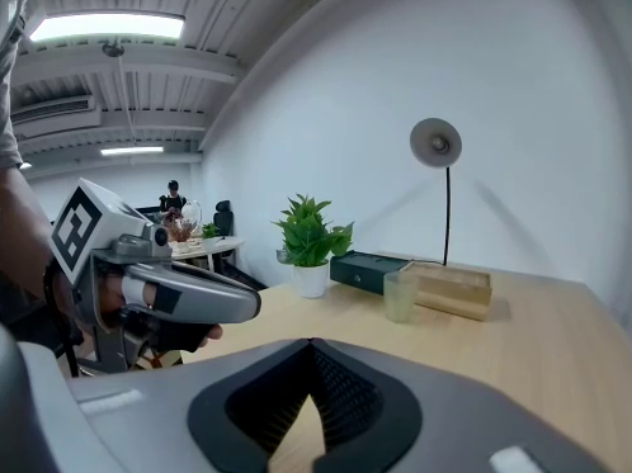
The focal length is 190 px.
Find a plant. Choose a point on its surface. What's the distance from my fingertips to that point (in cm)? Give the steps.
Where the fingertips would meet: pixel (299, 338), depth ≈ 10.7 cm
Plant: pixel (309, 240), depth ≈ 48.6 cm
Ahead = object depth - fingertip depth = 48.6 - 10.7 = 37.9 cm
Right of the fingertips ≈ 0.1 cm
Down from the fingertips ≈ -7.4 cm
Distance = sqrt(ahead^2 + right^2 + down^2) = sqrt(37.9^2 + 0.1^2 + (-7.4)^2) = 38.6 cm
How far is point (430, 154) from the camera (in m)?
0.474
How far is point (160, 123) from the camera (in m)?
2.404
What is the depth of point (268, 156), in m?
1.684
